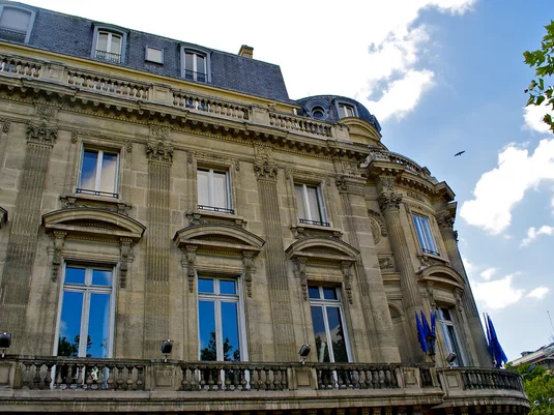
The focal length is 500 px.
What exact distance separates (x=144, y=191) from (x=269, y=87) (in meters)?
9.34

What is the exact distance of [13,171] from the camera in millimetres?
13375

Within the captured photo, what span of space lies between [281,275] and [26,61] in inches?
389

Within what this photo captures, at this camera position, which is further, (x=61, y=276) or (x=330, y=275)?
(x=330, y=275)

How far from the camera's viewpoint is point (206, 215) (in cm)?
1478

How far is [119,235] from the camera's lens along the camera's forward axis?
13247mm

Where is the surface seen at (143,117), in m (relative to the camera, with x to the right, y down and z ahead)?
(-4.17, -2.82, 15.69)

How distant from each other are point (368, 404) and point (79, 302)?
767 centimetres

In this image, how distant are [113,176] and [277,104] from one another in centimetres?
846

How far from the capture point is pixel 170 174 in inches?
598

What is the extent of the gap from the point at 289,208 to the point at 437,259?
7602 mm

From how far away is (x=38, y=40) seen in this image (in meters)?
18.1

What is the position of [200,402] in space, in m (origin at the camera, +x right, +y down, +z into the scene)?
(-1.70, 4.32, 11.13)

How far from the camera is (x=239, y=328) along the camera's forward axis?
44.8 feet

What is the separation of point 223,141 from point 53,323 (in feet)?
25.4

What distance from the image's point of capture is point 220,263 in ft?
46.4

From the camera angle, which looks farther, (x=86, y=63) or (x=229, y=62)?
(x=229, y=62)

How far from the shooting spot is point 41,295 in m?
11.9

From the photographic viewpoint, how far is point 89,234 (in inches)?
513

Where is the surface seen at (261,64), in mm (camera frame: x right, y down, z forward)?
(-699, -6445, 22641)

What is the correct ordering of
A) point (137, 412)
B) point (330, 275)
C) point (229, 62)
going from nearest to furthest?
1. point (137, 412)
2. point (330, 275)
3. point (229, 62)

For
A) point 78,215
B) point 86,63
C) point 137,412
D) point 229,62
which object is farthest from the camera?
point 229,62

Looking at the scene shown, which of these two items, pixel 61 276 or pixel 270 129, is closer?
pixel 61 276
